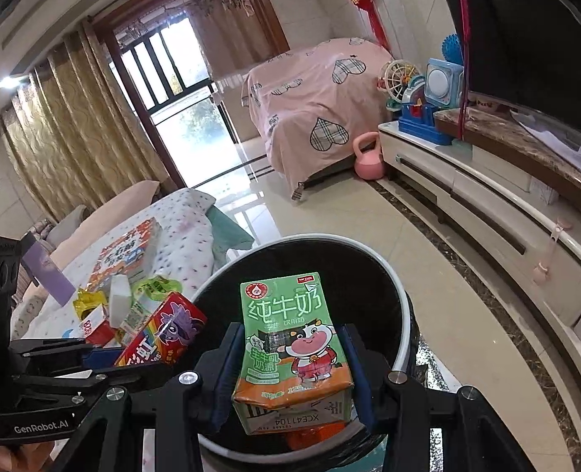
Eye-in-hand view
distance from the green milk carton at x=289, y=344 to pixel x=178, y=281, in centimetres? 26.2 centimetres
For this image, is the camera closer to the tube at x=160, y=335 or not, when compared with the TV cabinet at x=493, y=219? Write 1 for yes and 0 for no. 1
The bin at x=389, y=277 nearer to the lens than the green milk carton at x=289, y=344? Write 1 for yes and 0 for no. 0
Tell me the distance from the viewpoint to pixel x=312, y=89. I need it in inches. 51.2 inches
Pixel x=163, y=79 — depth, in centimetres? 283.7 centimetres
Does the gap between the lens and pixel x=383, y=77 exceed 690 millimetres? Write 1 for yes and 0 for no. 1
